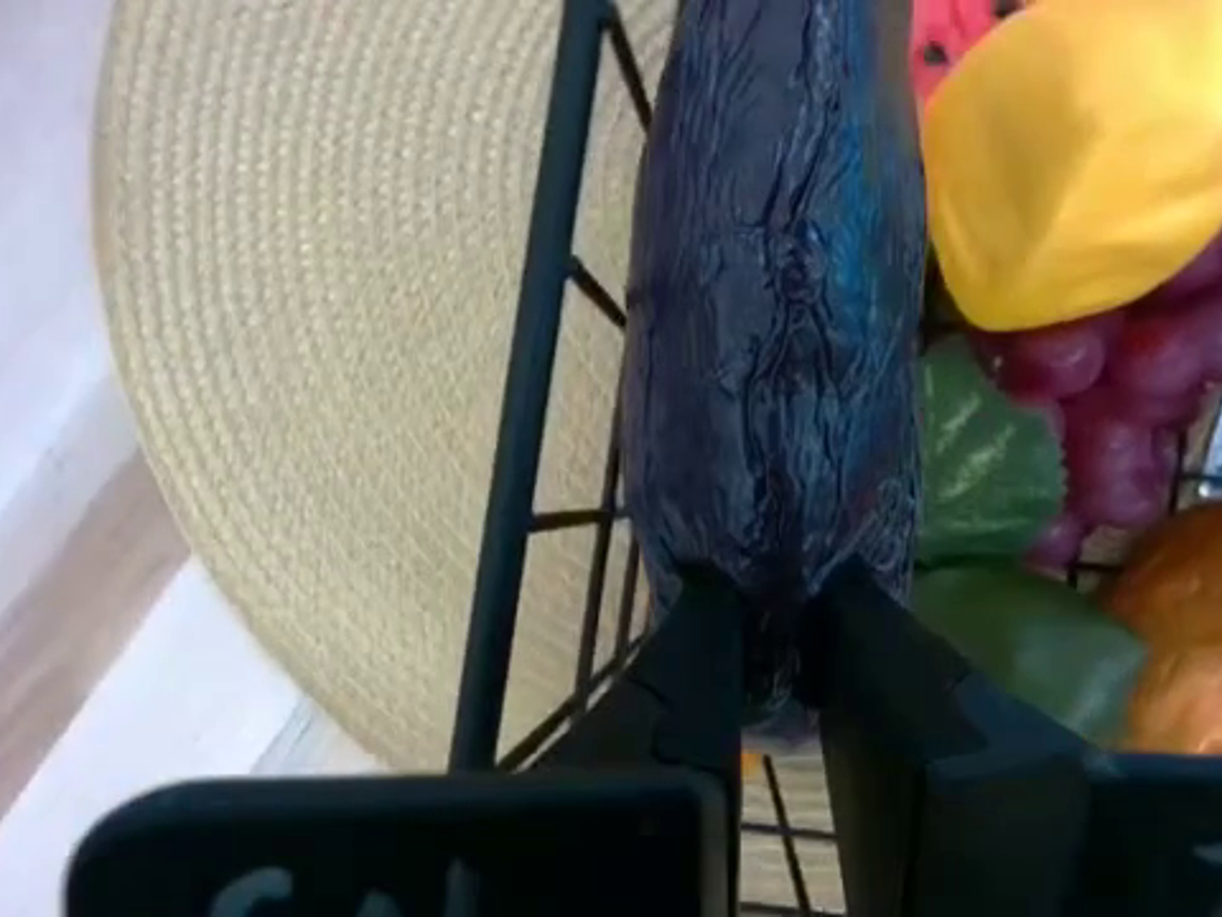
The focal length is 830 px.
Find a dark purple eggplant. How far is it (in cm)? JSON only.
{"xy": [772, 304], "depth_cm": 9.6}
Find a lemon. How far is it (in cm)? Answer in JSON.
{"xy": [1088, 154], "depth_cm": 13.4}
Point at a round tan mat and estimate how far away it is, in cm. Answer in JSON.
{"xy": [324, 383], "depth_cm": 20.7}
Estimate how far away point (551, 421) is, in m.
0.213
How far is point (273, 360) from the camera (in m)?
0.206
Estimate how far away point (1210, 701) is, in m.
0.169
